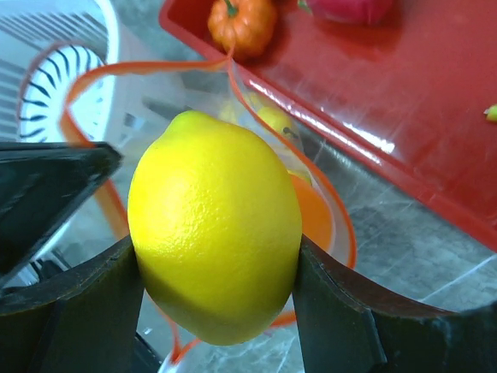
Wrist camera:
Relative to where the red tray at x=399, y=91 is in the frame, is the small pumpkin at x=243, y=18 up or down?
Answer: up
To reach the yellow lemon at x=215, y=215, does the dragon fruit at x=346, y=8 need to go left or right, judging by the image?
Answer: left
Which horizontal direction in the frame leads the dragon fruit at x=346, y=8 to the small pumpkin?
Answer: left
If the red tray at x=399, y=91 stays put, which way does the yellow lemon go to reach it, right or left?
Answer: right
in the picture, is the dragon fruit at x=346, y=8 down or up relative to the yellow lemon?
Answer: up
